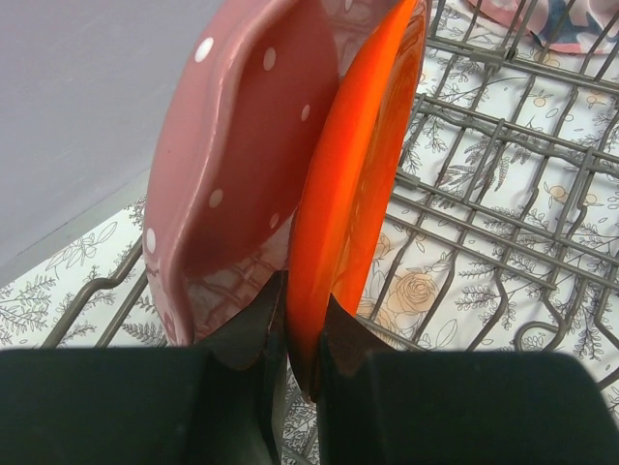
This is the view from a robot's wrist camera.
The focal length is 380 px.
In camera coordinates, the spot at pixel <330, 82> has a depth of 0.141 m.
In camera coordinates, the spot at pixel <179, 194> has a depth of 0.087 m.
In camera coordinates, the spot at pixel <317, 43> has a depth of 0.124 m.
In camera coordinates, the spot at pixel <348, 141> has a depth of 0.096 m.
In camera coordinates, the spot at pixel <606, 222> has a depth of 0.240 m.
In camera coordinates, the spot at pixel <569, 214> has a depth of 0.244 m.
